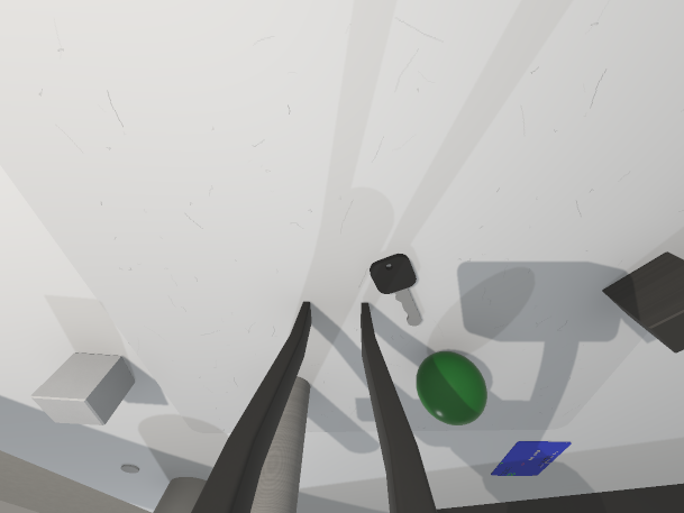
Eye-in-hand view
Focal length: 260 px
Prompt: Tell me how far into the scene the cylinder at pixel 283,461 sits, measured from the camera.
Response: I'd estimate 0.159 m.

Prompt: Tell me how far into the scene the ball at pixel 452,387 sits, measured from the camera.
Response: I'd estimate 0.153 m.

Prompt: Tell me how far into the scene the block at pixel 664,300 sits, measured from the camera.
Response: I'd estimate 0.130 m.

Prompt: Tell me how far into the scene the key at pixel 397,282 sits, measured from the camera.
Response: I'd estimate 0.148 m.

Prompt: Tell me how far into the scene the card at pixel 529,458 sits, measured from the camera.
Response: I'd estimate 0.283 m.

